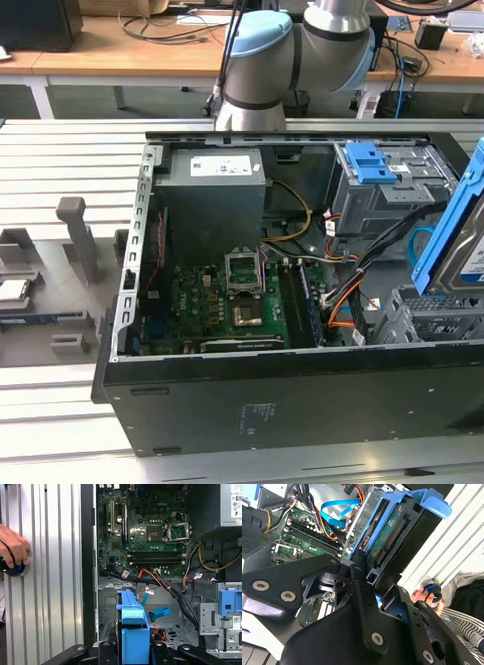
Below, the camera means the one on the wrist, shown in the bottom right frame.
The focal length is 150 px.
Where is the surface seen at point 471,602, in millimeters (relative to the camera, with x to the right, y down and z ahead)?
(555, 144, 749)

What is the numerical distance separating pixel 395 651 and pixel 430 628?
0.045 meters

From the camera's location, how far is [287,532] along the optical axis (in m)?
0.391

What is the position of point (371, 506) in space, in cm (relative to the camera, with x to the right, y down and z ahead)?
(1.5, -11.2, 24.9)

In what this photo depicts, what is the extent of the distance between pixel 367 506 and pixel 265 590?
0.230 m

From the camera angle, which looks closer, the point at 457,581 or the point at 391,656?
the point at 391,656

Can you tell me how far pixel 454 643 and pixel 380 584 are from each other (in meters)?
0.068

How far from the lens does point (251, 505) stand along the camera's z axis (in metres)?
0.234

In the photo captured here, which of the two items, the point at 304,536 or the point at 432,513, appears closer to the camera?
the point at 432,513

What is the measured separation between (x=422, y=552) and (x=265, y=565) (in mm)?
454

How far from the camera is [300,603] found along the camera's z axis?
67 mm

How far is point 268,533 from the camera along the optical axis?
39.6cm

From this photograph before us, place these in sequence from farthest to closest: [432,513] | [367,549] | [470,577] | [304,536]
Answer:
[470,577]
[304,536]
[367,549]
[432,513]

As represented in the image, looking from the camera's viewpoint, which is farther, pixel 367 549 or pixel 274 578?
pixel 367 549

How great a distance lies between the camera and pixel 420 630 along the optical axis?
79mm

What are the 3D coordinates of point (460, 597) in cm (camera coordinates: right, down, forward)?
(52.0, 12.6, 78.1)

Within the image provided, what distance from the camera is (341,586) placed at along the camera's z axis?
0.110 metres

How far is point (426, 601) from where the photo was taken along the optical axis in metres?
0.473

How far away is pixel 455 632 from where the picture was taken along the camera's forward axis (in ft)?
2.484

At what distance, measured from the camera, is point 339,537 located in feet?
1.124

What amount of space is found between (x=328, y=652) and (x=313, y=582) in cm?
5.8

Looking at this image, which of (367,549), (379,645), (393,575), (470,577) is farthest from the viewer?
(470,577)

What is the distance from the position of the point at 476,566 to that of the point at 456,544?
35.7 cm
